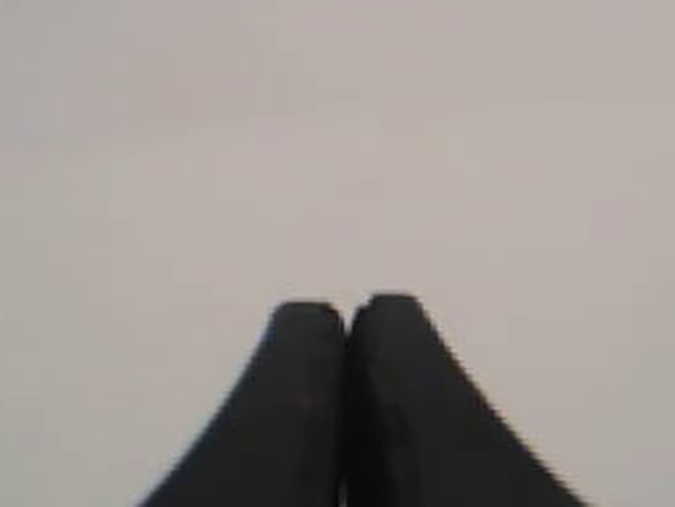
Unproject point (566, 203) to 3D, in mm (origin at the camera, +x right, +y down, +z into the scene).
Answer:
(80, -18, 454)

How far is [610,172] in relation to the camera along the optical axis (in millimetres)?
466

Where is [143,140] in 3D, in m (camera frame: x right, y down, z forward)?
(-0.077, -0.045, 0.509)

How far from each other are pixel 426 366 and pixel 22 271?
36.6 centimetres

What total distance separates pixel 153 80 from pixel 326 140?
93 mm

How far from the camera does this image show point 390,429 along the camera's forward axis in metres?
0.09

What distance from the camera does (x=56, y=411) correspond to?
39.6 centimetres

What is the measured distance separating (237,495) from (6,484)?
309 mm

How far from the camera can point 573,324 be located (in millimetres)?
407

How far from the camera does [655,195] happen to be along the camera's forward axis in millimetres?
453

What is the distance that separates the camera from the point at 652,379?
38.6 cm

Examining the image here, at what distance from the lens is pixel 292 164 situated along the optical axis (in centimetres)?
48.8

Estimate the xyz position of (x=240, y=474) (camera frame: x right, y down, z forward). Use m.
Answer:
(-0.006, 0.014, 0.086)

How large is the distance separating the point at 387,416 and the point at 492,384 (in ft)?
0.98

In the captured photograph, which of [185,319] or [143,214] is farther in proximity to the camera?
[143,214]

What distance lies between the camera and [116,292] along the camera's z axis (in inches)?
17.22

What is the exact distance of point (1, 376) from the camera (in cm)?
41.0

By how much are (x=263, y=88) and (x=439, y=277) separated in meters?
0.14

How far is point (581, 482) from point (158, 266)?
163 millimetres
